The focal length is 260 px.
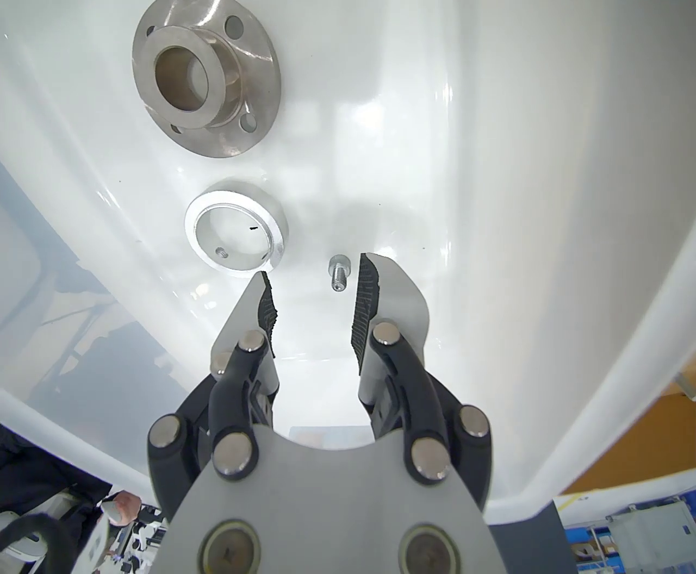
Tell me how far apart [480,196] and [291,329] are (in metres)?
0.14

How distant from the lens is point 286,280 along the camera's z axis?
0.521 feet

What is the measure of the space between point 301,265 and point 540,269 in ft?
0.44

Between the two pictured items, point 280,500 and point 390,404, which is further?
point 390,404

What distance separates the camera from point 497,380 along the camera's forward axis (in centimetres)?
20.7

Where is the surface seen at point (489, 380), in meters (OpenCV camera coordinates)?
(0.130, 0.086, 0.208)

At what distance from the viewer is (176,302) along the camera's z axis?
7.11 inches

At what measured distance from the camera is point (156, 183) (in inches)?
5.03

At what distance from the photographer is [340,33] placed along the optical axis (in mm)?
86

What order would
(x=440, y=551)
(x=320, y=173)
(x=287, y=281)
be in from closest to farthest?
(x=440, y=551)
(x=320, y=173)
(x=287, y=281)

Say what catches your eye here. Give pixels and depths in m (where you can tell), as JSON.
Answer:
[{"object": "white tray", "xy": [544, 228], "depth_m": 0.123}, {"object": "small bolt", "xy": [336, 271], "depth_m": 0.139}, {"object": "steel flange", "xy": [206, 77]}, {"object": "silver ring", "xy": [236, 234]}]

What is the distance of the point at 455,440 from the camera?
2.53 inches

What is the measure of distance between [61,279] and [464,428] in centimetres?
25.7

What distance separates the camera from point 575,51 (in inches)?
3.17

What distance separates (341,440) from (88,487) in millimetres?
1067

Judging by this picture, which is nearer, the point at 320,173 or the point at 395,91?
the point at 395,91

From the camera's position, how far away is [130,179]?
0.13 metres

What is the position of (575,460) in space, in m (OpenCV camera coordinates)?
(0.071, 0.053, 0.067)
